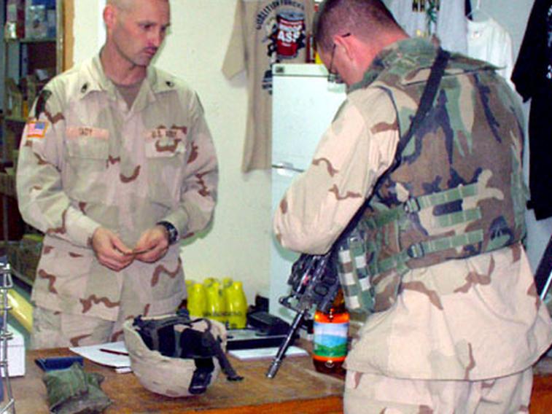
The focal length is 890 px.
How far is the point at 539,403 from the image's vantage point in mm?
2413

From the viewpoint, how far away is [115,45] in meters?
2.97

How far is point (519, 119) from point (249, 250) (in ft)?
13.3

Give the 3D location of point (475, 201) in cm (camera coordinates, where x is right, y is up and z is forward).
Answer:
(41, 1, 184)

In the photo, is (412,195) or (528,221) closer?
(412,195)

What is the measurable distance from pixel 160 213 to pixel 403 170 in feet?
4.61

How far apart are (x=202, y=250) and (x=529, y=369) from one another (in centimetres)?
393

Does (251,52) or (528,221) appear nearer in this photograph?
(528,221)

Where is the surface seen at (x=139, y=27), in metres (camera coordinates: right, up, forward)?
(-0.45, 0.59, 2.92)

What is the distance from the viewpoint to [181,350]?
2.12 meters

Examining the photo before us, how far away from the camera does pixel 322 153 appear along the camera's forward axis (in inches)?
71.7

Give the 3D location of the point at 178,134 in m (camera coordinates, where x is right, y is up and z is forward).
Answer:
(-0.34, 0.25, 3.09)

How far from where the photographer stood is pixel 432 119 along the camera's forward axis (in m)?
1.81

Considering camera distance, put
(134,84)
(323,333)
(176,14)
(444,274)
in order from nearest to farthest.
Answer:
(444,274) → (323,333) → (134,84) → (176,14)

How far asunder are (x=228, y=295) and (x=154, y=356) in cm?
350

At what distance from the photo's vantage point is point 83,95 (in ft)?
9.68

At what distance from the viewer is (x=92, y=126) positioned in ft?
9.65

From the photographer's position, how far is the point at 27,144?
290 cm

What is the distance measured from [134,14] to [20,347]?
1.24 meters

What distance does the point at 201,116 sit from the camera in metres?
3.20

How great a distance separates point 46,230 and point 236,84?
3080mm

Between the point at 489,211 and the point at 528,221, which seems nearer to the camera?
the point at 489,211

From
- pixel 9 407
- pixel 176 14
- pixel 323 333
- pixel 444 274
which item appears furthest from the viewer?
pixel 176 14
